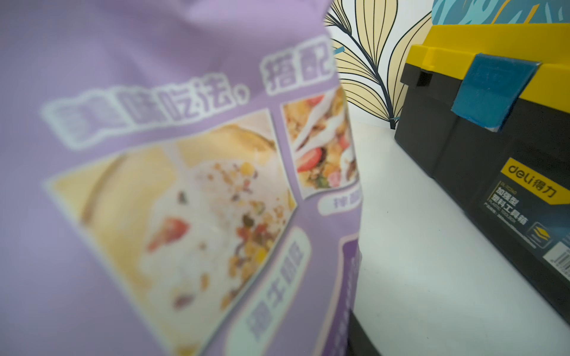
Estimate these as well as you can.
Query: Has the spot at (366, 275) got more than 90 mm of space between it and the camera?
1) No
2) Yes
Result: 2
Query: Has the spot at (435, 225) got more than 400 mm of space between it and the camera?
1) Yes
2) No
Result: 2
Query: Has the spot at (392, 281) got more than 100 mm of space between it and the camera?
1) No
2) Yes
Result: 2
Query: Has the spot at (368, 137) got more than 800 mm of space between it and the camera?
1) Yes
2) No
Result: 2
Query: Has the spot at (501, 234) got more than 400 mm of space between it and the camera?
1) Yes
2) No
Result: 2
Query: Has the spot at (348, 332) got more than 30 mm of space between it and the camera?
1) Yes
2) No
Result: 1
